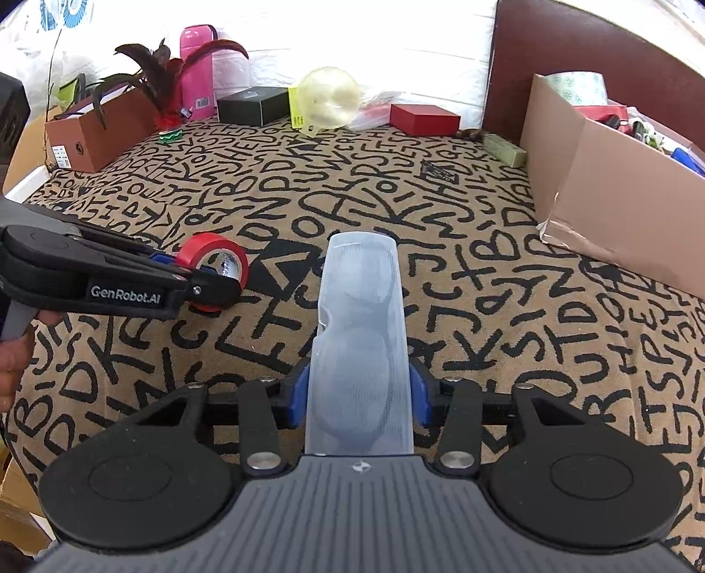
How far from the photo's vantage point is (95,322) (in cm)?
18.6

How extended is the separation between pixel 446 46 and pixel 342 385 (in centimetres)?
50.7

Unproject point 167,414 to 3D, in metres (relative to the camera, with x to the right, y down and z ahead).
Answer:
(-0.050, 0.033, 0.070)

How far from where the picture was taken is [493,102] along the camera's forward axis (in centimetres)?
41.4

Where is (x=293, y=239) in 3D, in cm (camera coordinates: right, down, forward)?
(-5.3, -3.6, 25.3)

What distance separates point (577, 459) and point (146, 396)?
200 mm

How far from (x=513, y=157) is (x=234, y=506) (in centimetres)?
42.6

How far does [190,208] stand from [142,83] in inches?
11.70

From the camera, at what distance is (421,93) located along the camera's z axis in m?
0.461

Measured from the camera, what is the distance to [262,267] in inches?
9.09

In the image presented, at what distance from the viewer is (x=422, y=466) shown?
0.184 ft

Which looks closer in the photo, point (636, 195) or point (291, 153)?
point (636, 195)

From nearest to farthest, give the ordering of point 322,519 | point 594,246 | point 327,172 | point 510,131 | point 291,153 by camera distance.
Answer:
point 322,519 → point 594,246 → point 327,172 → point 291,153 → point 510,131

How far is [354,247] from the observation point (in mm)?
179

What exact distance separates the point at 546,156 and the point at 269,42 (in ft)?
1.652

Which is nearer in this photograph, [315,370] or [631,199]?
[315,370]

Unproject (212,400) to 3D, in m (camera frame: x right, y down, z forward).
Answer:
(-0.041, 0.031, 0.080)

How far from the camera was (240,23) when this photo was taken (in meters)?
0.440

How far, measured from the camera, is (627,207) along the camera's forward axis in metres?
0.200

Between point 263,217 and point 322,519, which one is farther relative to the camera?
point 263,217

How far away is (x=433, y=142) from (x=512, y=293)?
10.80 inches

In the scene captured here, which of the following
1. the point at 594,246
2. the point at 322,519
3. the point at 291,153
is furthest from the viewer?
the point at 291,153

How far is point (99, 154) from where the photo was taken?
382 mm
